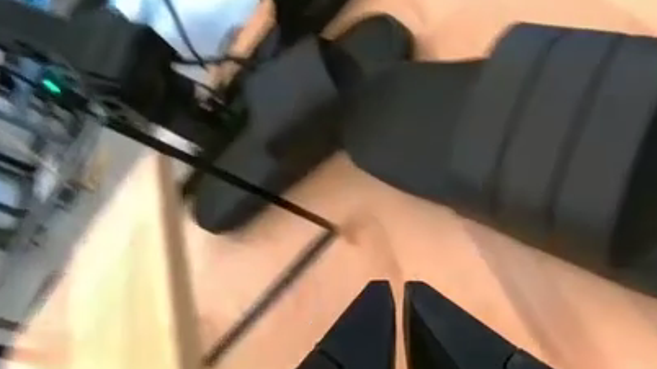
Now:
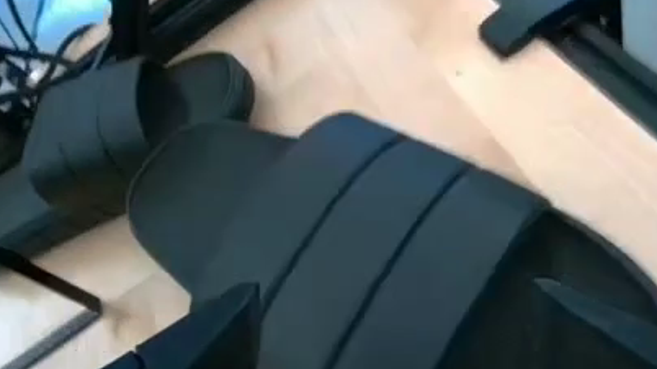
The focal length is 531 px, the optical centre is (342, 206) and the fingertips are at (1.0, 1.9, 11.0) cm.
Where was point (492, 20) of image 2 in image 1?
out of view
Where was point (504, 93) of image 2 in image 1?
out of view
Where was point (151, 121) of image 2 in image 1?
[339, 81]
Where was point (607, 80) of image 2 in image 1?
out of view
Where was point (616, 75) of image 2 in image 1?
out of view
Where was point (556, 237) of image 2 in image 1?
out of view
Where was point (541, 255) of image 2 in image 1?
out of view
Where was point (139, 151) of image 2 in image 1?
[336, 106]
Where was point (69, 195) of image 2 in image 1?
[290, 150]
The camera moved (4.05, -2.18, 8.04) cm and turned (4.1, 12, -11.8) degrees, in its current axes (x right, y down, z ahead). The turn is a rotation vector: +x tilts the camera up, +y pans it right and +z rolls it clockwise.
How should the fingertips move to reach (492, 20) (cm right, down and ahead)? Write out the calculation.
Match in image 1: out of view, so can't triangulate
Estimated depth ≈ 23.8 cm
Right of the camera = (x - centre x) × depth / focal length = (492 - 342) × 23.8 / 531 = 6.7 cm
Down from the camera = (y - centre y) × depth / focal length = (20 - 206) × 23.8 / 531 = -8.3 cm
From the fingertips = (right, down, depth) - fingertips = (6.7, -8.3, 23.8) - (1.0, 1.9, 11.0) = (5.7, -10.2, 12.8) cm
Is that point where the fingertips would close? no
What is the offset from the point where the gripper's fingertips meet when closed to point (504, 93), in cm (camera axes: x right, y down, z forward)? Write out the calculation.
Match in image 1: out of view, so can't triangulate
Estimated depth ≈ 22.2 cm
Right of the camera = (x - centre x) × depth / focal length = (504 - 342) × 22.2 / 531 = 6.8 cm
Down from the camera = (y - centre y) × depth / focal length = (93 - 206) × 22.2 / 531 = -4.7 cm
From the fingertips = (right, down, depth) - fingertips = (6.8, -4.7, 22.2) - (1.0, 1.9, 11.0) = (5.8, -6.6, 11.2) cm
Is that point where the fingertips would close? no
